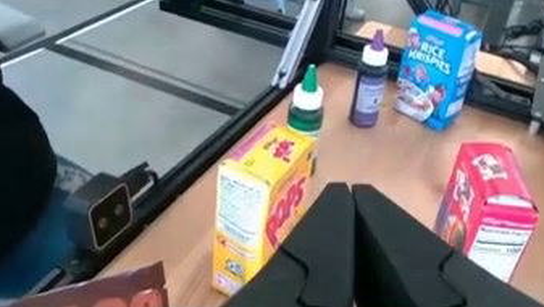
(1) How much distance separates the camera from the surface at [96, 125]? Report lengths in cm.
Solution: In this image, the depth of the surface at [96, 125] is roughly 197.4 cm.
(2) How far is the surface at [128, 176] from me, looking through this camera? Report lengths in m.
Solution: The estimated depth of the surface at [128, 176] from the camera is 0.450 m.
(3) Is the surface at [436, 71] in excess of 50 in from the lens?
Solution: no
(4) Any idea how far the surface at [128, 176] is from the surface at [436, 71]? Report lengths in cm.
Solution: As the crow flies, the surface at [128, 176] to the surface at [436, 71] is 36.0 cm.
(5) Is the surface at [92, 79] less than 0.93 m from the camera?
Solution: no
